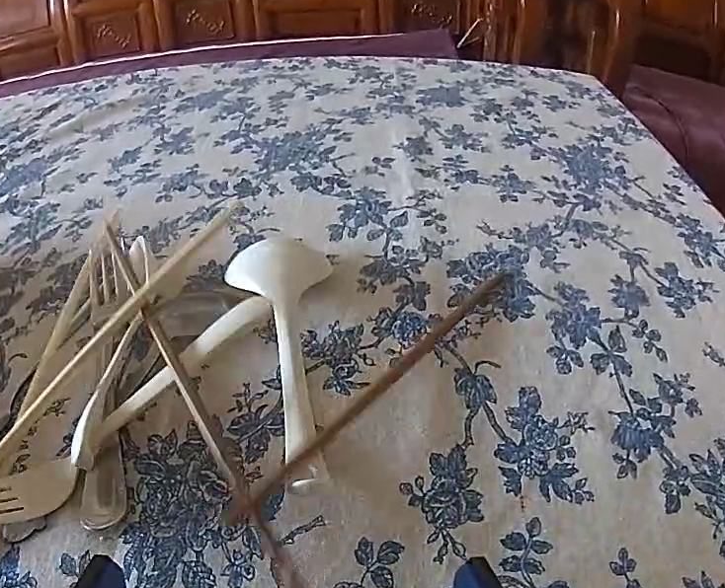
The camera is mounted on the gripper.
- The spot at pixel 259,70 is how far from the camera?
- 65.3 centimeters.
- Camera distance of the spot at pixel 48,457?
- 22.4 centimeters.
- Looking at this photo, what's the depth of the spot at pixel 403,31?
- 124.8 centimeters.
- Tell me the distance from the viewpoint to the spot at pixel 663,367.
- 27.3 centimeters.
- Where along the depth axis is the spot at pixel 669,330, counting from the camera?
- 29.7 centimeters.
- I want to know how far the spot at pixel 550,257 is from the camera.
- 34.5 centimeters.
